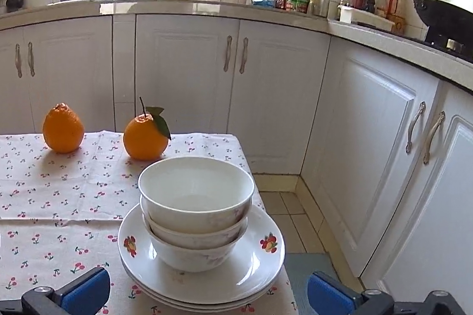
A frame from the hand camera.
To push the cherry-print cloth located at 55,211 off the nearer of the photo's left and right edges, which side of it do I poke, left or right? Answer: Right.
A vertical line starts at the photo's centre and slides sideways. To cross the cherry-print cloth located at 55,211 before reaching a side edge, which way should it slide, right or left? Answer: Left.
